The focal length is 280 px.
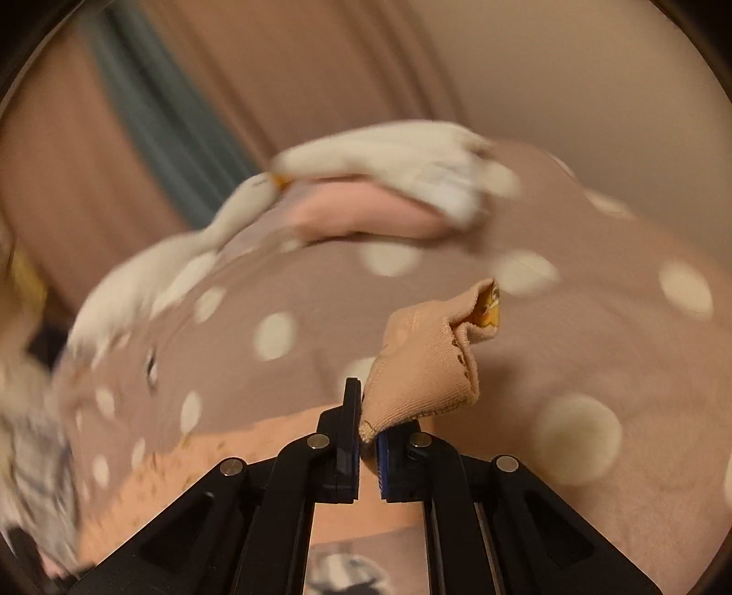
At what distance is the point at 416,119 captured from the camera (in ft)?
3.218

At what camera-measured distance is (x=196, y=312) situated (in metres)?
0.474

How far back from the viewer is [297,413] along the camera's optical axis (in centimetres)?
28.7

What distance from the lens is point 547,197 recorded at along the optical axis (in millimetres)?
328

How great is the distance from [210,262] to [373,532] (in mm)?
668

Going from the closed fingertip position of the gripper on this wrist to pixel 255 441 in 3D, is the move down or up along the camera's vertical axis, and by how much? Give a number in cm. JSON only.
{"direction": "down", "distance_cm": 11.0}

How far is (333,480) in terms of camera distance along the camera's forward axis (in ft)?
0.232

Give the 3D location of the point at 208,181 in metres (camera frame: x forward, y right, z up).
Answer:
(0.932, -0.639, 0.543)

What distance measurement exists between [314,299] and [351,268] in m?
0.067

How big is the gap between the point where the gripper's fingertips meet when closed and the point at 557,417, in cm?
14.7

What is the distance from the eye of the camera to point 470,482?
6.7 centimetres

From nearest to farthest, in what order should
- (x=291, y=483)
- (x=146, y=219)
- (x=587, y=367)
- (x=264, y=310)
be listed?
1. (x=291, y=483)
2. (x=587, y=367)
3. (x=264, y=310)
4. (x=146, y=219)

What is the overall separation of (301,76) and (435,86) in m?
0.566

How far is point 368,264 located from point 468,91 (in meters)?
0.989

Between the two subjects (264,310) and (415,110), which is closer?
(264,310)

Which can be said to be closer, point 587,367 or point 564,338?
point 587,367

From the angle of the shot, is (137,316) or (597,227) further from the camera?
(137,316)

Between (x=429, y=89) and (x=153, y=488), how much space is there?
152.2cm

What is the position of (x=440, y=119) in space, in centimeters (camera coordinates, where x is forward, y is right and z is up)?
(99.4, 33.0, 85.7)

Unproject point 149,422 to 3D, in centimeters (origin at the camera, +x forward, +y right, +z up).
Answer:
(42.5, -44.6, -22.2)

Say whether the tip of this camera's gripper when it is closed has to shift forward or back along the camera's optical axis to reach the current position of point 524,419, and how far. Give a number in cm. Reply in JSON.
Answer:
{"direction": "forward", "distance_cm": 4.7}

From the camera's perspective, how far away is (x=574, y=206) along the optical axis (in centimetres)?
29.1

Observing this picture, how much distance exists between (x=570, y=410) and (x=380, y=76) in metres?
1.246

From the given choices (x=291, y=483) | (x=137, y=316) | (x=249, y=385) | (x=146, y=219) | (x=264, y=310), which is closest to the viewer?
(x=291, y=483)

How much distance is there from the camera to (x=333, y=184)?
35.2cm

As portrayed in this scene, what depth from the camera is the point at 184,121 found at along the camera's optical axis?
0.756 metres

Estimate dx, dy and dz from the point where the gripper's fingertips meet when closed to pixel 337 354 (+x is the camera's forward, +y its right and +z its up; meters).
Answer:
(0.194, -0.033, -0.010)
